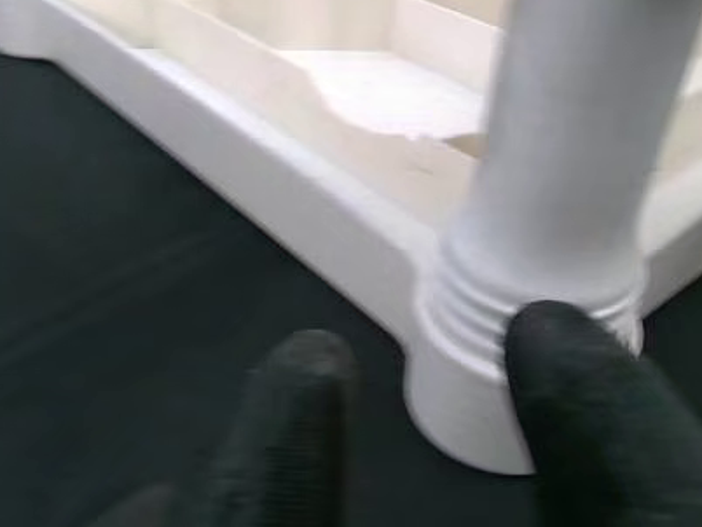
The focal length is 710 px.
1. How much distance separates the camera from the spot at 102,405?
About 181 millimetres.
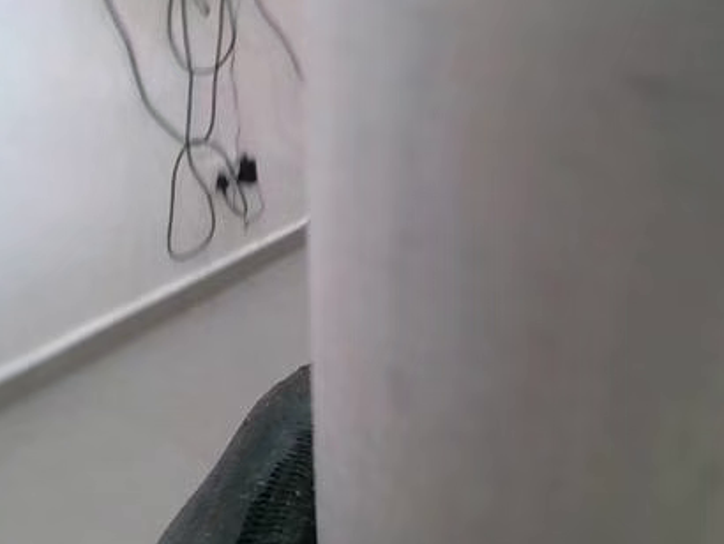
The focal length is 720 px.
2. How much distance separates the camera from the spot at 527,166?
About 48 millimetres.
